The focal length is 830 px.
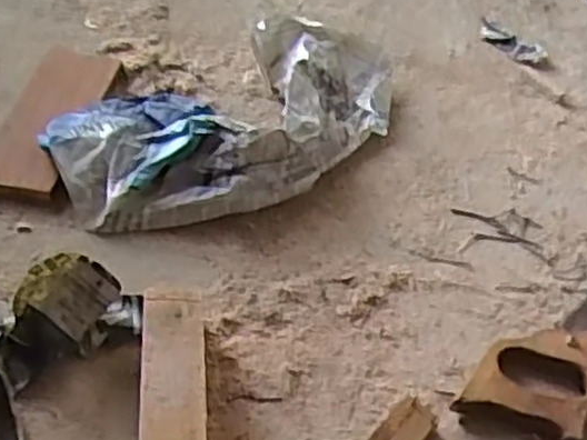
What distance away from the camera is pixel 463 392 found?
63.8 centimetres

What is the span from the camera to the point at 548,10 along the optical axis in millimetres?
1032

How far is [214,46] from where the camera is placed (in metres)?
0.91

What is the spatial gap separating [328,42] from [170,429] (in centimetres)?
47.7

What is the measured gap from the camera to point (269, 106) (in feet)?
2.80

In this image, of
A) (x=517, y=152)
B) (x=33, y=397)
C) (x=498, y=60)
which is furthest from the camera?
(x=498, y=60)

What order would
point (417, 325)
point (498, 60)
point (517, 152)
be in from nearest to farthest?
point (417, 325) < point (517, 152) < point (498, 60)

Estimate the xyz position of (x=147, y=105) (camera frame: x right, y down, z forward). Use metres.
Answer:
(-0.142, -0.112, 0.802)

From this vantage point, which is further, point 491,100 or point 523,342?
point 491,100

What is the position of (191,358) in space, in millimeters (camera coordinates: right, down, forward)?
(-74, 101, 601)

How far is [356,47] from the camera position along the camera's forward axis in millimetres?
896

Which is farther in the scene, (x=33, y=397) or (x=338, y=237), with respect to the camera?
(x=338, y=237)

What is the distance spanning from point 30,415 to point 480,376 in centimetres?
34.4

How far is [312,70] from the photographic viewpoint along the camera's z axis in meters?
0.85

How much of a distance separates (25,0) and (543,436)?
707 millimetres

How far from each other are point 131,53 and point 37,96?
0.11 meters

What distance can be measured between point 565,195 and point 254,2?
16.47 inches

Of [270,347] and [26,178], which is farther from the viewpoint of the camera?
[26,178]

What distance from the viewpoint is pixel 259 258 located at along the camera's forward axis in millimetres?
727

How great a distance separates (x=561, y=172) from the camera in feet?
2.76

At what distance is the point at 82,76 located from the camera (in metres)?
0.86

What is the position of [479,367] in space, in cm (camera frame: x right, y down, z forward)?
(14.8, 11.7, 65.6)

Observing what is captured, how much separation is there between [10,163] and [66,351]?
0.21 metres
